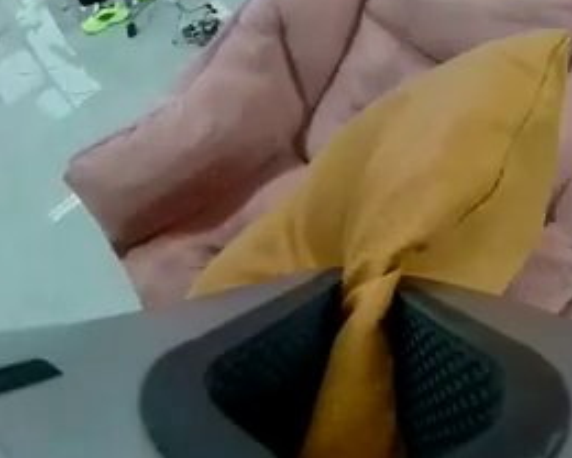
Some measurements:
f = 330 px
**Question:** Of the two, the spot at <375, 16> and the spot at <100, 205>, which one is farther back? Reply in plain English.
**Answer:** When the spot at <375, 16> and the spot at <100, 205> are compared by camera distance, the farther is the spot at <100, 205>.

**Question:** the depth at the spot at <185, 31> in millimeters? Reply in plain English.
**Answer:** In camera coordinates, the spot at <185, 31> has a depth of 1549 millimeters.

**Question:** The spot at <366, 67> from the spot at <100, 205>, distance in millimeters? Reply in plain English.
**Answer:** distance from the spot at <366, 67> to the spot at <100, 205> is roughly 477 millimeters

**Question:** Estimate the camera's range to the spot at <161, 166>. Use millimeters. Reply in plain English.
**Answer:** From the lens, the spot at <161, 166> is about 505 millimeters away.

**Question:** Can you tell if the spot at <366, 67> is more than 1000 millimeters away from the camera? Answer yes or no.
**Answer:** No

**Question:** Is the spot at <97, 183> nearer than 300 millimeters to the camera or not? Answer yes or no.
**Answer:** No

